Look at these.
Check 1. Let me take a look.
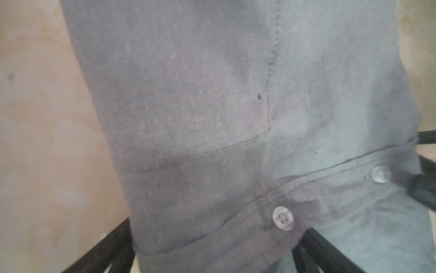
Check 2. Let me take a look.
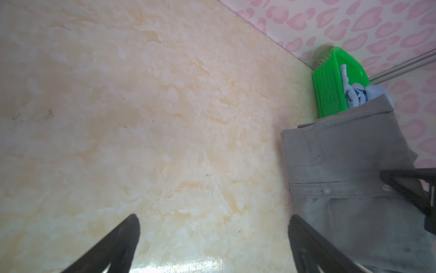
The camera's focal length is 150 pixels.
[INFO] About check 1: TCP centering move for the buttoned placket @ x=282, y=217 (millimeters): 39 to the right, 13 up
